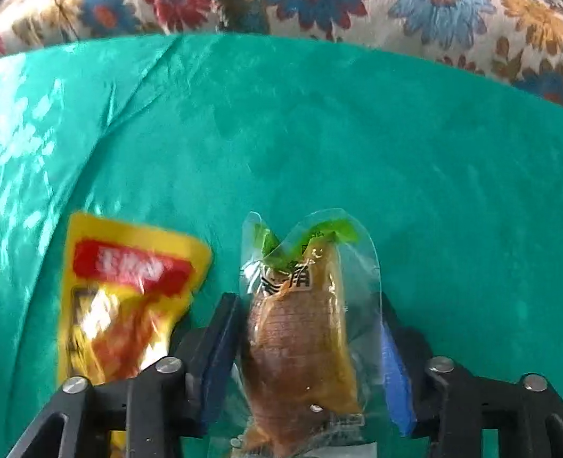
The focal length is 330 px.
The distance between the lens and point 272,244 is 11.1 centimetres.
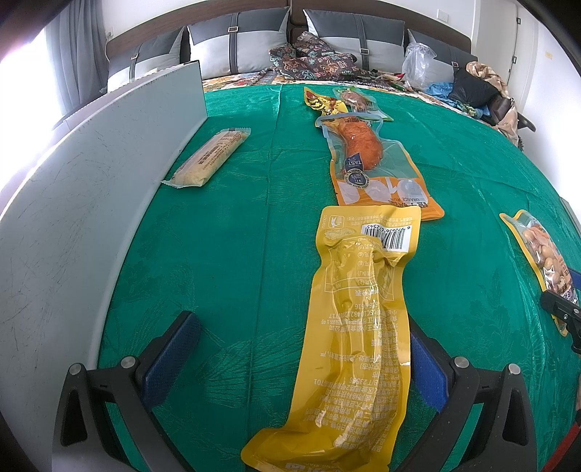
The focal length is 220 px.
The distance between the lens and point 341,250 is 11.6 centimetres.
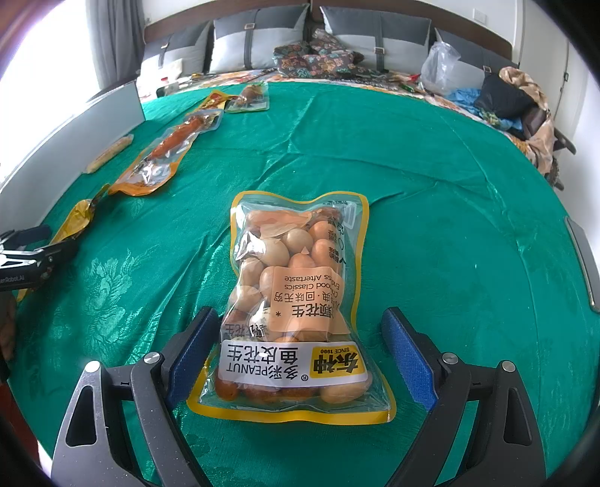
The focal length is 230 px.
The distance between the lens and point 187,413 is 8.4 centimetres.
